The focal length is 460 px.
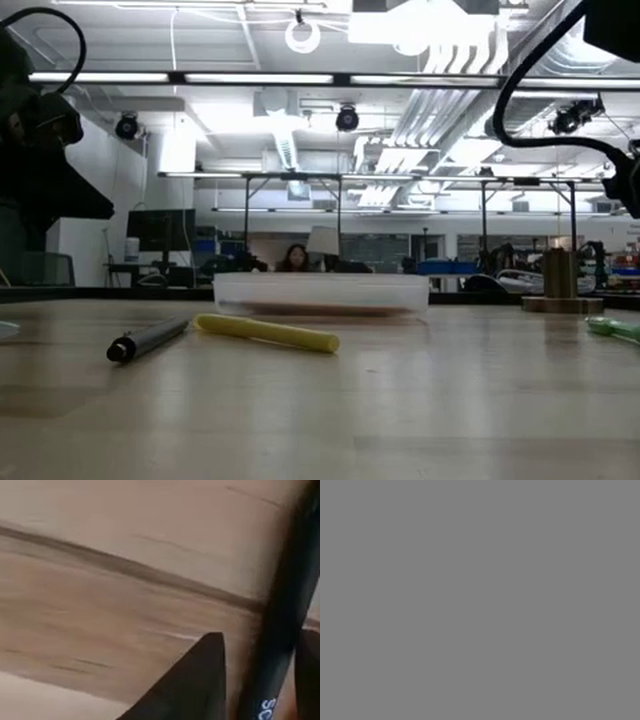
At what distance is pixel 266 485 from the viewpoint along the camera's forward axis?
3.87 inches

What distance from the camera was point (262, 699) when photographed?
0.400 ft

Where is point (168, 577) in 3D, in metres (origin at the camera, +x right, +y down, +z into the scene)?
(0.003, -0.006, 0.112)

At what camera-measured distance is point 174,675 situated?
0.08 m

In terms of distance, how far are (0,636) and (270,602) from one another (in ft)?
0.23

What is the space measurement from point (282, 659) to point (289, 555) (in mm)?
28

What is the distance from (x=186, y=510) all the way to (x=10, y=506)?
39 mm

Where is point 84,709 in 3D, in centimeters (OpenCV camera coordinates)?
(-2.1, 3.1, 13.6)

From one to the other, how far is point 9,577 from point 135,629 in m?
0.03

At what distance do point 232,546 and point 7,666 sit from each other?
68 millimetres

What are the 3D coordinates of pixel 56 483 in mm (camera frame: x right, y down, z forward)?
(-22, -25, 100)

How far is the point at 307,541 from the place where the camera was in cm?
10.1

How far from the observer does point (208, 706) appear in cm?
7.0

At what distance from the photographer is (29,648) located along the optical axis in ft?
0.41

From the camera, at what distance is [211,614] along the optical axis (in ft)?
0.39

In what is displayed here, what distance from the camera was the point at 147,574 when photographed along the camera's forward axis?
4.40 inches

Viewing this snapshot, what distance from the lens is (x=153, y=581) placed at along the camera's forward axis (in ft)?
0.37
